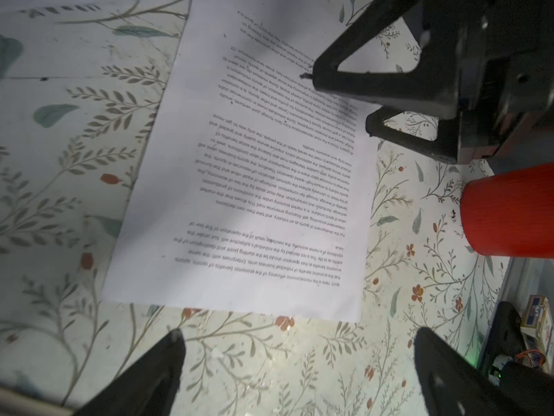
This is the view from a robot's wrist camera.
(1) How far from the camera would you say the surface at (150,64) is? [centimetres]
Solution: about 18.5cm
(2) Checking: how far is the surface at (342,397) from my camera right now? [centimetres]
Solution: about 20.6cm
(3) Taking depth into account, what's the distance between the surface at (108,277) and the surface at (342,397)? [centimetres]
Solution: about 21.0cm
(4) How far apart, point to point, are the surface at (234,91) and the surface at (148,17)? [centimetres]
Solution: about 7.6cm
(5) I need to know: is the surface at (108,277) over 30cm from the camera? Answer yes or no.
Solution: no
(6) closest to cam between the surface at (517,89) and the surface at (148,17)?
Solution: the surface at (517,89)
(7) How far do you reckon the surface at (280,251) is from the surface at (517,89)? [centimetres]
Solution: about 17.0cm
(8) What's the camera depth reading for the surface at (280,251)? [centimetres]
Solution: about 20.3cm
